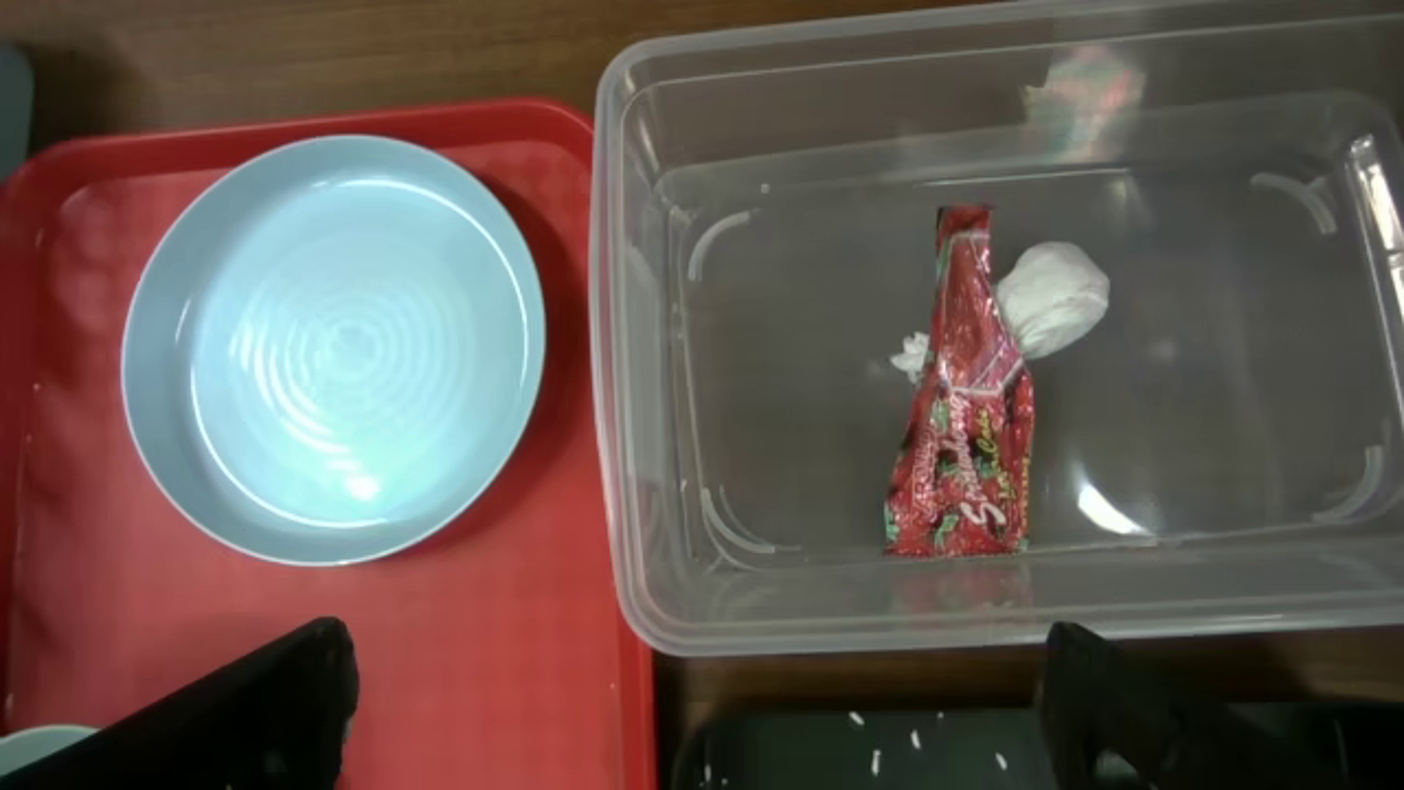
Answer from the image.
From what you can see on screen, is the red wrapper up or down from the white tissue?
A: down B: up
A
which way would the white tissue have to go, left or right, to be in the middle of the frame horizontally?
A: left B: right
A
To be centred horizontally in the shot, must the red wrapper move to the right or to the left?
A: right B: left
B
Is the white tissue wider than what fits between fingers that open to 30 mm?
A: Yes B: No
A
